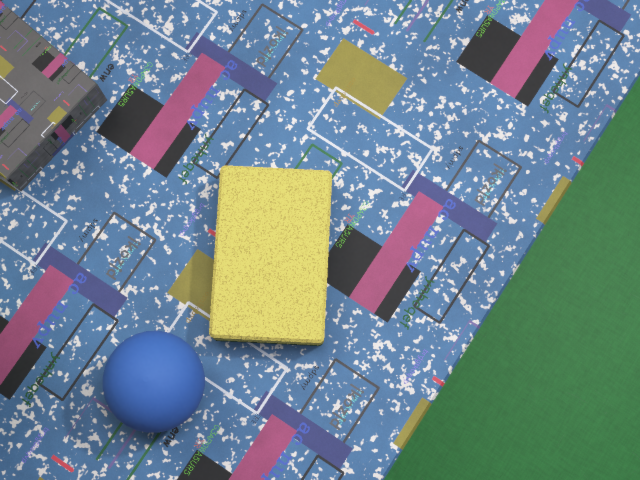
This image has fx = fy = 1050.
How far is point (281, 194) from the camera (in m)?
0.678
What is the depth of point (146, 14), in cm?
72.9
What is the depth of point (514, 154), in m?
0.713
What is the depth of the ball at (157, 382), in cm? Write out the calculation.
Actual size: about 6.1 cm
Edges: (103, 382), (204, 382)
Size in the image = 204 - 103 = 101 px
Distance = focal length * actual size / size in the image = 1050 * 6.1 / 101 = 63.4 cm
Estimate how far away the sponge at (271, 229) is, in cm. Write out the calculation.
Actual size: about 11.4 cm
Edges: (266, 343), (275, 168)
Size in the image = sqrt((275 - 266)^2 + (343 - 168)^2) = 175 px
Distance = focal length * actual size / size in the image = 1050 * 11.4 / 175 = 68.4 cm
